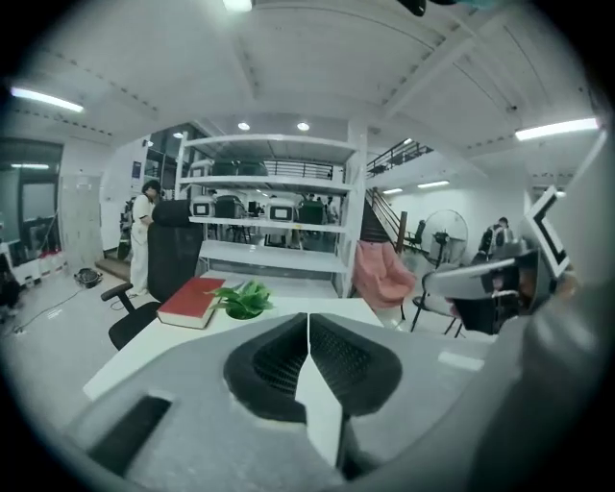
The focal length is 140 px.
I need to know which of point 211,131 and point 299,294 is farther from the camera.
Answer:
point 211,131
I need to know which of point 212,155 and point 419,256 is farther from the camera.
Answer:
point 419,256
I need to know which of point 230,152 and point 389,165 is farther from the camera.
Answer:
point 389,165
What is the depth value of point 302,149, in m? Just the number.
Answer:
1.4
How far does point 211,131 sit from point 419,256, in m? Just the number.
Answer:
9.6
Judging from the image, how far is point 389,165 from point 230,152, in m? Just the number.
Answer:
5.8
